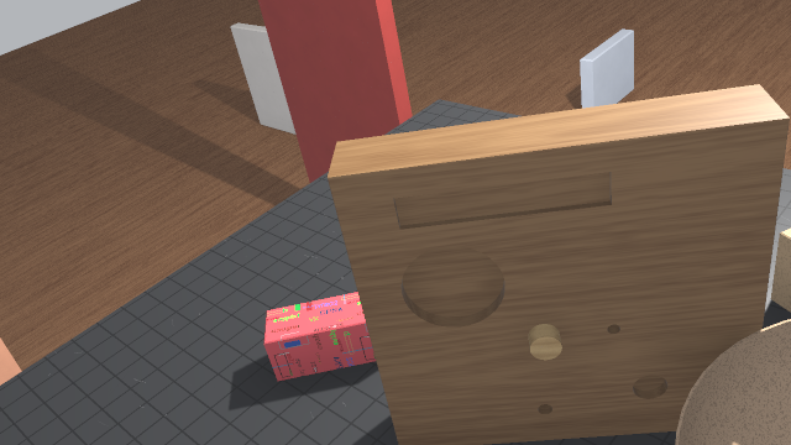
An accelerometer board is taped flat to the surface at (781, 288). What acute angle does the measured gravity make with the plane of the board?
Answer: approximately 0°
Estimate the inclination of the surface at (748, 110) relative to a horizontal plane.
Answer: approximately 0°
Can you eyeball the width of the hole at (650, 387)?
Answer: approximately 1.8 centimeters
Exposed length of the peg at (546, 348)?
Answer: approximately 1.0 centimeters
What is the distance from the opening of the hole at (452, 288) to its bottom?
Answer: approximately 0.8 centimeters
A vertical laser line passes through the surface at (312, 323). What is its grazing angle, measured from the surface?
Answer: approximately 90°
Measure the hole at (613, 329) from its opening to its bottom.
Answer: approximately 0.4 centimeters
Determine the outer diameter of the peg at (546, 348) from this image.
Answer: approximately 1.6 centimeters
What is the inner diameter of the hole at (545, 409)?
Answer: approximately 0.8 centimeters
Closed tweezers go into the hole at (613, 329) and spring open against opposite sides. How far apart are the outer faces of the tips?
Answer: approximately 0.6 centimeters
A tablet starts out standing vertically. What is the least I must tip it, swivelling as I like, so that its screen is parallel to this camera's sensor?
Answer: approximately 33°
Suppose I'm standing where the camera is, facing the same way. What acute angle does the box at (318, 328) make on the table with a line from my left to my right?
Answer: approximately 6°
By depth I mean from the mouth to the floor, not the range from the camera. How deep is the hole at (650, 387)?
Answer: approximately 0.6 centimeters
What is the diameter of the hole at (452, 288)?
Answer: approximately 5.2 centimeters
